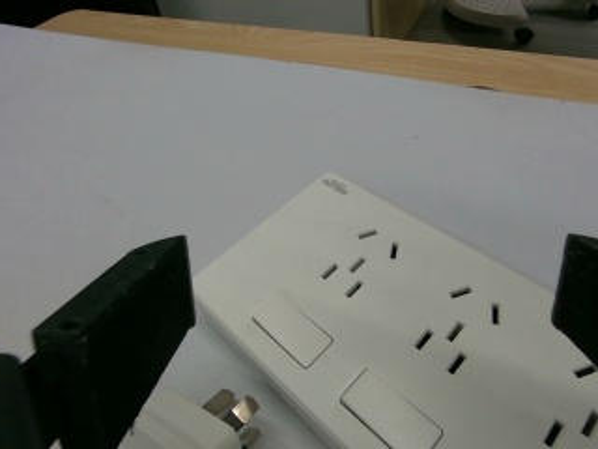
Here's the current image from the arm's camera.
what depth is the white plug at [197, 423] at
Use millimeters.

120 millimeters

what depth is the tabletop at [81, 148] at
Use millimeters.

294 millimeters

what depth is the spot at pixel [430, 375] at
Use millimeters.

124 millimeters

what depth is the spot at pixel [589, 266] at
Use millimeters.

80 millimeters

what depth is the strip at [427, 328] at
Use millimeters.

134 millimeters

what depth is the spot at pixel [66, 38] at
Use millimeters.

438 millimeters

